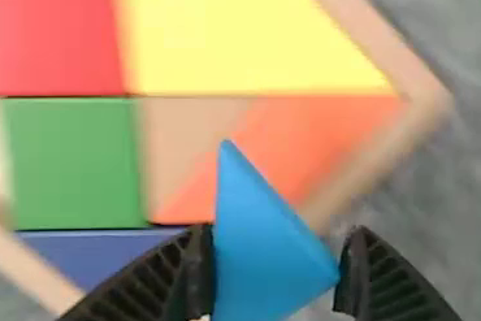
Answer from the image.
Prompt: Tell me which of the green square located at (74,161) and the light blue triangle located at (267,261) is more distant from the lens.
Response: The green square

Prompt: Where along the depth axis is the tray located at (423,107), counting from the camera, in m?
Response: 0.165 m

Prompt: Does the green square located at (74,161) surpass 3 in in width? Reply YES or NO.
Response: NO

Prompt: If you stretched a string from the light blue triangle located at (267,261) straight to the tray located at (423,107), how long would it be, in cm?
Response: 7.1 cm

